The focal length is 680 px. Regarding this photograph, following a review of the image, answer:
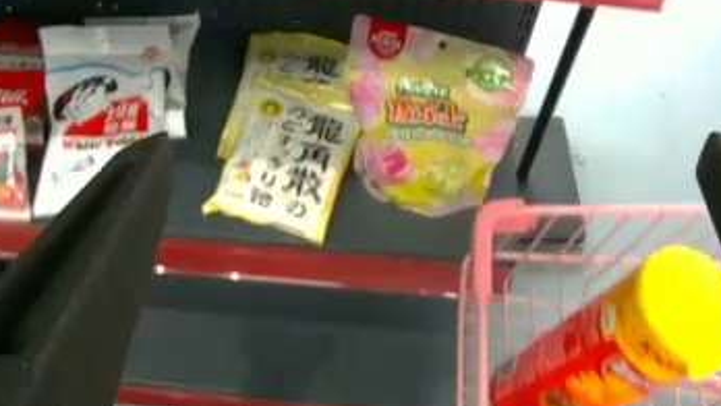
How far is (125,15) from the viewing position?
0.865 meters

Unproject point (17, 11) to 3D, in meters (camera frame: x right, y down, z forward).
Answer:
(-0.433, -0.243, 0.875)

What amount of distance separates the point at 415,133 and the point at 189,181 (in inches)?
10.20

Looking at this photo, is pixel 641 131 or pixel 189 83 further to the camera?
pixel 641 131

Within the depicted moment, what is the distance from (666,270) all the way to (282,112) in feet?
1.643

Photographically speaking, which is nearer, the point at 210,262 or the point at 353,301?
the point at 210,262

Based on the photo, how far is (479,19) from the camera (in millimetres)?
818

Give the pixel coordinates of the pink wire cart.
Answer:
(552, 230)

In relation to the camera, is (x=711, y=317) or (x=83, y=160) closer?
(x=711, y=317)

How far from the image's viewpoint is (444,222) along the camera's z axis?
2.434 ft

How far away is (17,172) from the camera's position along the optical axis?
2.417ft

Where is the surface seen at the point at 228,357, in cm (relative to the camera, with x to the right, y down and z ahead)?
(-19.9, 23.8, 106.5)

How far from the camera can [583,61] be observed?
5.364 ft

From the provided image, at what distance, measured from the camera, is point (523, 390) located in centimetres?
49.1

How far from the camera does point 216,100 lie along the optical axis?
2.680ft

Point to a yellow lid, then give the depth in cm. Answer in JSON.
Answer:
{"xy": [693, 311], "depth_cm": 36.2}

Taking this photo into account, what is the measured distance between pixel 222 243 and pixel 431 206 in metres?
0.224

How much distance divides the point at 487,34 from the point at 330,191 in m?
0.289

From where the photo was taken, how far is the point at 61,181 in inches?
28.89
